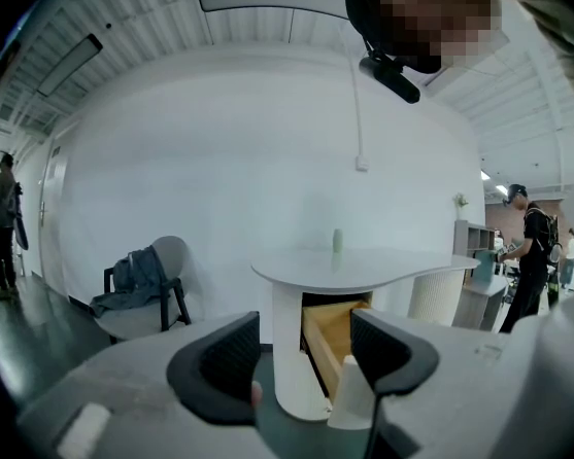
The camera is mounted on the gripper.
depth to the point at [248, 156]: 89 centimetres
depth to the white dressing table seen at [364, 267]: 47 centimetres
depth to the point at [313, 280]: 35 centimetres
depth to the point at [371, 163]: 94 centimetres
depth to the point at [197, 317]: 88 centimetres
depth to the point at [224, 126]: 88 centimetres
